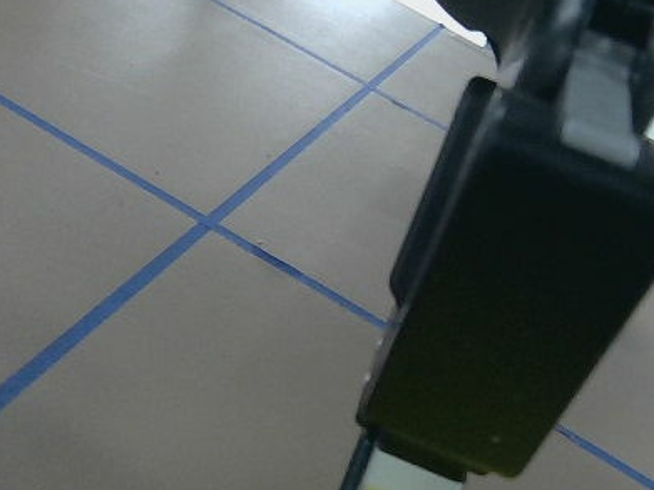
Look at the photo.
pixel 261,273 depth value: 532mm
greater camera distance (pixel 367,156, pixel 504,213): pixel 367,156
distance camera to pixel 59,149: 549mm
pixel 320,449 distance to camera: 426mm
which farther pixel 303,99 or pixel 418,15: pixel 418,15
